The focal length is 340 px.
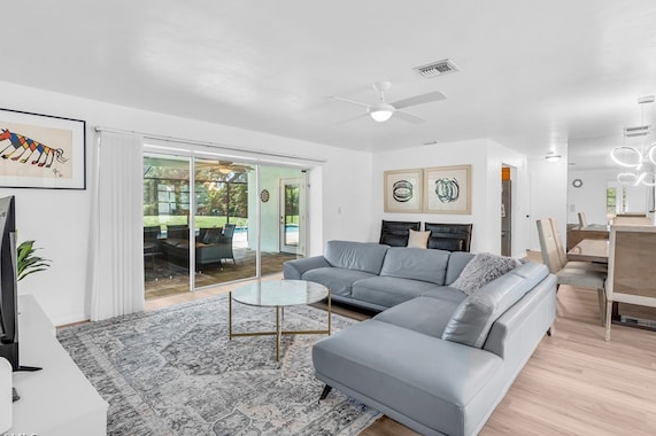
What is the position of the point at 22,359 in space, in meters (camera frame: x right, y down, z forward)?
(-1.37, 0.63, 1.54)

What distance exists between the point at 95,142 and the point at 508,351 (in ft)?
14.5

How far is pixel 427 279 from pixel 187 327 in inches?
104

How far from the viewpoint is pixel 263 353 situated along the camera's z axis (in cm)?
295

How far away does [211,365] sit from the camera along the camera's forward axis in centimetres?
275

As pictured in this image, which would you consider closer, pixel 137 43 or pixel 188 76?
pixel 137 43

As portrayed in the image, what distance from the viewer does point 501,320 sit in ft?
6.75

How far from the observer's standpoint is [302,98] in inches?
145

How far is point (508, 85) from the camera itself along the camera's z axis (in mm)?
3272

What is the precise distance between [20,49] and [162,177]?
2.28 meters

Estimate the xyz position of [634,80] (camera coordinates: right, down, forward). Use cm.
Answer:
(282, -127, 311)

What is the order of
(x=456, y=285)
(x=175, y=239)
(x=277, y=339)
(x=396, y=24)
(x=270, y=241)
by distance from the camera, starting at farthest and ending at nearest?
(x=270, y=241)
(x=175, y=239)
(x=456, y=285)
(x=277, y=339)
(x=396, y=24)

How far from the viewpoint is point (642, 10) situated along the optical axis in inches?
78.3

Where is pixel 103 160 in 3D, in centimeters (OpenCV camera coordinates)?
(-250, -65, 378)

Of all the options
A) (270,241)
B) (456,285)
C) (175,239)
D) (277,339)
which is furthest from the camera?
(270,241)

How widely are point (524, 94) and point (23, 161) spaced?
5.13 metres

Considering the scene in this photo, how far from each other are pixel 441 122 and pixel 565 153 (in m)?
4.48

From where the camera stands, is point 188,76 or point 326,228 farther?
point 326,228

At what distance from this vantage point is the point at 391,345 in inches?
81.5

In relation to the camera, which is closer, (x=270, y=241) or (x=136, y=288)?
(x=136, y=288)

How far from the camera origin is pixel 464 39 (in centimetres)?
235

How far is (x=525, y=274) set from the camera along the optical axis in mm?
2684

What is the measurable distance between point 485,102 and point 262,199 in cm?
383
